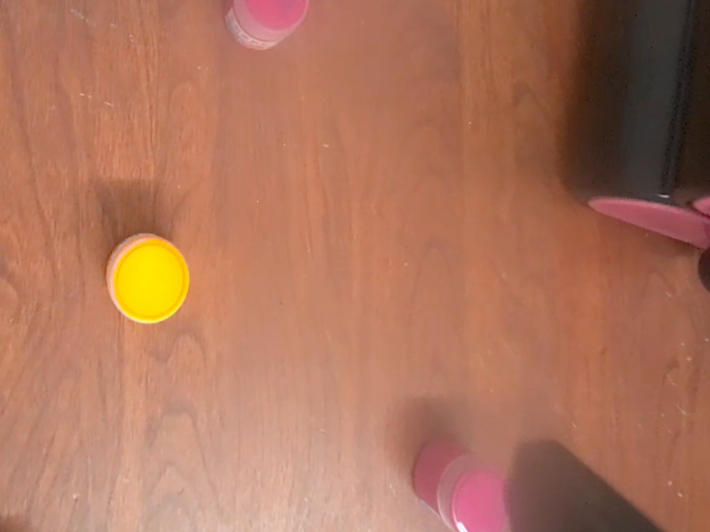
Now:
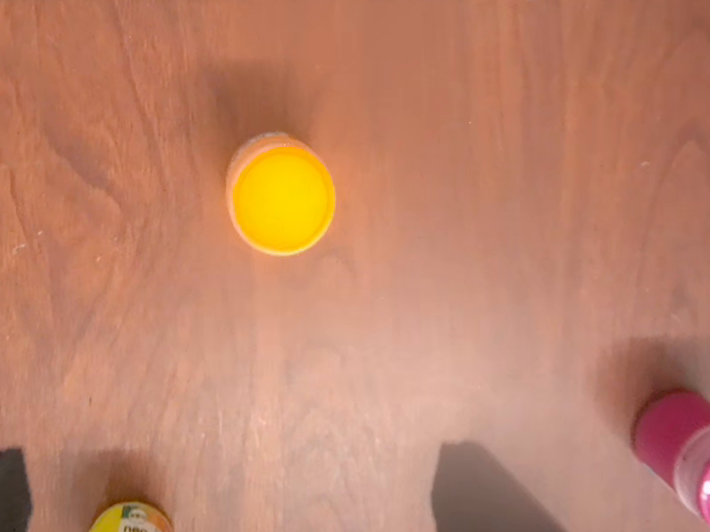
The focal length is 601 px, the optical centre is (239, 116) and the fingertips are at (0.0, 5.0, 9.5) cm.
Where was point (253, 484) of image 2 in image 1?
out of view
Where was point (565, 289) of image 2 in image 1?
[359, 359]
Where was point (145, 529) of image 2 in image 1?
out of view
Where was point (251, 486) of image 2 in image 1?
out of view
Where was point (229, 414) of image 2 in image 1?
[98, 476]
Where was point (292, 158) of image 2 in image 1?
[158, 248]
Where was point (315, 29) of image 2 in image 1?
[178, 159]
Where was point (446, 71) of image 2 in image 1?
[270, 194]
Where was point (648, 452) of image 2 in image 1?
[424, 489]
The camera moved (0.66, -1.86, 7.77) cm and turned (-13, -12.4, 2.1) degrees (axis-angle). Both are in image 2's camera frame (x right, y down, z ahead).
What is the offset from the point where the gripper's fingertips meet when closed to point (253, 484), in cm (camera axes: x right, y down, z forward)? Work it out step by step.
In image 1: out of view, so can't triangulate
Depth ≈ 23.3 cm
Right of the camera ≈ 0.5 cm
Down from the camera ≈ 13.4 cm
From the fingertips = (right, down, depth) - fingertips = (0.5, 13.4, 23.3) - (0.0, 5.0, 9.5) = (0.5, 8.4, 13.8) cm
Is that point where the fingertips would close? no
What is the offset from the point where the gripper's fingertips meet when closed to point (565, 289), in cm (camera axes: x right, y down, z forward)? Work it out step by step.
In image 1: (359, 359)
Lens distortion: small, but non-square pixels can throw off triangulation
Depth ≈ 22.9 cm
Right of the camera ≈ 12.5 cm
Down from the camera ≈ 6.2 cm
From the fingertips = (right, down, depth) - fingertips = (12.5, 6.2, 22.9) - (0.0, 5.0, 9.5) = (12.5, 1.2, 13.4) cm
Is that point where the fingertips would close? no
